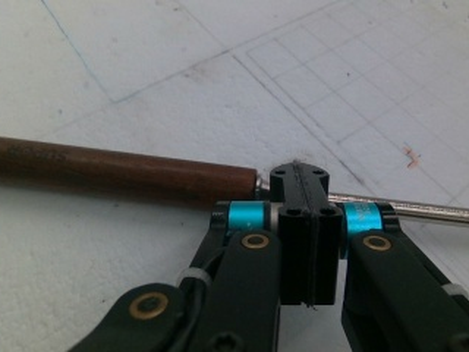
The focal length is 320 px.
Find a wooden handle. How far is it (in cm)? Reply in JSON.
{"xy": [78, 169], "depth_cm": 11.7}
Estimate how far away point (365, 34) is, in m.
0.178
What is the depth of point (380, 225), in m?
0.078
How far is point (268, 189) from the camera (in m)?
0.104
